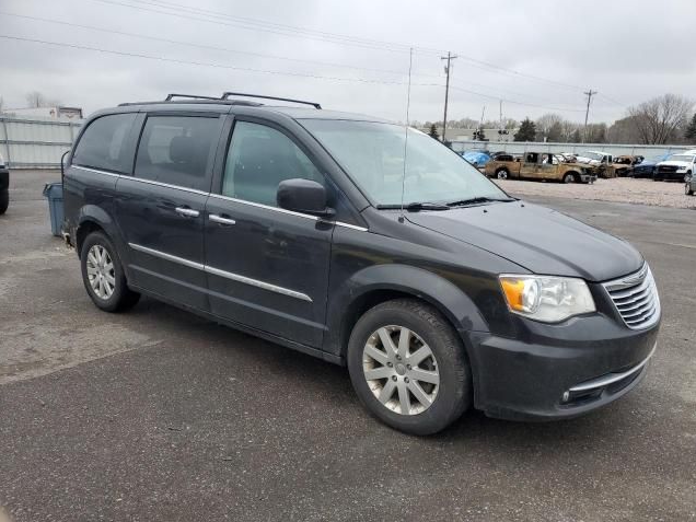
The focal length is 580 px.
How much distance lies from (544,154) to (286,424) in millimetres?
31818

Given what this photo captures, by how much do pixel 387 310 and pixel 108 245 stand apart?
114 inches

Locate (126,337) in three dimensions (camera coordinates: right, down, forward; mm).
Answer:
(-1767, 611, 4656)

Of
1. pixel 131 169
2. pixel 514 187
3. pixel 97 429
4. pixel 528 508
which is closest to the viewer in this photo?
pixel 528 508

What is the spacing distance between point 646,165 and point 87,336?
4213 centimetres

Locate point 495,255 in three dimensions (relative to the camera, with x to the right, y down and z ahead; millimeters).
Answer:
(744, -28, 2946)

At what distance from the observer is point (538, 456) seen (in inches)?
122

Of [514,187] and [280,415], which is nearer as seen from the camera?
[280,415]

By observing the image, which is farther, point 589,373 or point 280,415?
point 280,415

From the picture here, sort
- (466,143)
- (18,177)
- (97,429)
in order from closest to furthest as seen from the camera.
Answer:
1. (97,429)
2. (18,177)
3. (466,143)

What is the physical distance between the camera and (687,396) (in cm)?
388

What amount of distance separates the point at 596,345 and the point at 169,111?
11.6 ft

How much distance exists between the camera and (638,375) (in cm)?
324

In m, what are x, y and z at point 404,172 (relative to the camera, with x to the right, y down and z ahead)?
(0.36, -0.57, 3.74)

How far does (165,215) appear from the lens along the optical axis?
4327mm

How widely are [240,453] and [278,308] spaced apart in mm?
1000

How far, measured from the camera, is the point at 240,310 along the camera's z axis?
13.0 feet

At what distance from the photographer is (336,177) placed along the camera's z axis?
348 cm

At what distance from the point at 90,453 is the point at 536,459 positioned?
2312 millimetres

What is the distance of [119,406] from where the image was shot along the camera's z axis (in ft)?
11.4

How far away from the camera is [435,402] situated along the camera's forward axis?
10.2ft

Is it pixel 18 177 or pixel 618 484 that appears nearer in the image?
pixel 618 484

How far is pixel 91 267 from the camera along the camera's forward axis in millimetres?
5290
